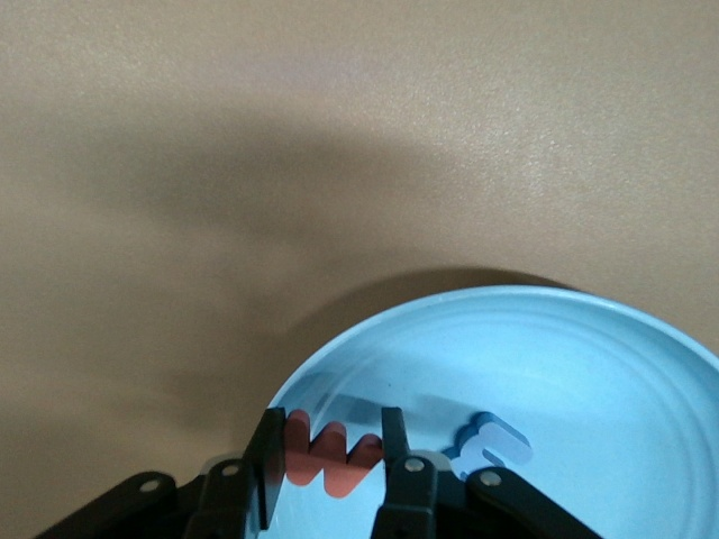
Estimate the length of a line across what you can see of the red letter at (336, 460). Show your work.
Physical size ≈ 3.1 cm
Edges: (284, 442), (369, 472)
Size in the image = √((369 − 284)² + (472 − 442)²) = 90 px
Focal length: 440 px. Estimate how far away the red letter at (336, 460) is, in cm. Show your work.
Distance from the camera = focal length × physical size / size in the image = 440 × 3.1 / 90 = 15.2 cm
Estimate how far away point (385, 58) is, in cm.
14.8
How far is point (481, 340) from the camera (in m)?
0.163
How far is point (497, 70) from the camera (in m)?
0.147
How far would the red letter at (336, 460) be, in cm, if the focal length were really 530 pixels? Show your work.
Distance from the camera = focal length × physical size / size in the image = 530 × 3.1 / 90 = 18.3 cm
